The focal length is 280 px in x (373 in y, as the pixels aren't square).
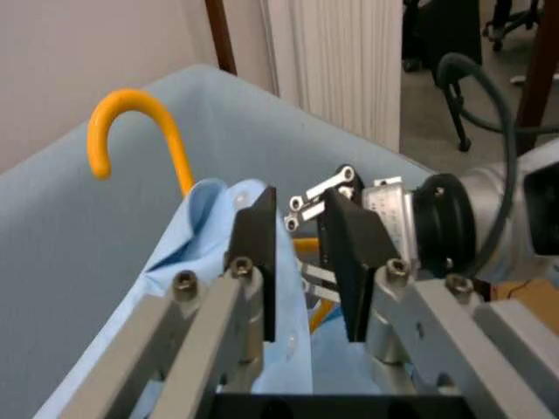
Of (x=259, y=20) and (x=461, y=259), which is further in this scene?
(x=259, y=20)

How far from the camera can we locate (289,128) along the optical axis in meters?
0.659

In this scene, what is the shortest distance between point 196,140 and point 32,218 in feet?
1.151

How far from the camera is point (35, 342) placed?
466 millimetres

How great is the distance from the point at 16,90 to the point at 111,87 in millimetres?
180

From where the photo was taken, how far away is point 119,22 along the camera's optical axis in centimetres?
66.9

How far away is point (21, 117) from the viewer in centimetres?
53.2

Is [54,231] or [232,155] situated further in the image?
[232,155]

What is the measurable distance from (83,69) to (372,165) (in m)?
0.632

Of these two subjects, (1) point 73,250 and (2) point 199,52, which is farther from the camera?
(2) point 199,52

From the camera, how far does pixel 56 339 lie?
19.32 inches

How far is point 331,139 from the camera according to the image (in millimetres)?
588

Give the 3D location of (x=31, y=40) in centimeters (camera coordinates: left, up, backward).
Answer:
(47.0, 24.6, -53.7)

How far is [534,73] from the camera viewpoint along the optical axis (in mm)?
613

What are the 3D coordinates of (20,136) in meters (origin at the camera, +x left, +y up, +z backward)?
(0.488, 0.107, -0.533)

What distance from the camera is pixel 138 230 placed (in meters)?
0.606

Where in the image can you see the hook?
(131, 100)

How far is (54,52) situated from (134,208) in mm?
282
